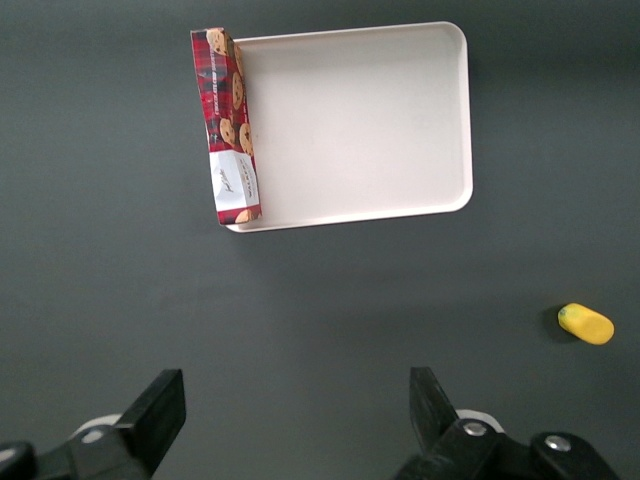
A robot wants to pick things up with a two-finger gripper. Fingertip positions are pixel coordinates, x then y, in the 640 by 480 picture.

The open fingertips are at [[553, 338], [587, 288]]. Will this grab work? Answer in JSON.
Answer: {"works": false, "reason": "slips"}

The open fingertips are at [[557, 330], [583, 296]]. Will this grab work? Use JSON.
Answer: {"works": false, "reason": "slips"}

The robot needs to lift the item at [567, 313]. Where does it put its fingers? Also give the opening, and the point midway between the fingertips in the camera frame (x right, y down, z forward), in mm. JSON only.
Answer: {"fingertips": [[573, 342], [595, 304]], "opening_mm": 64, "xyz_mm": [389, 117, 574]}

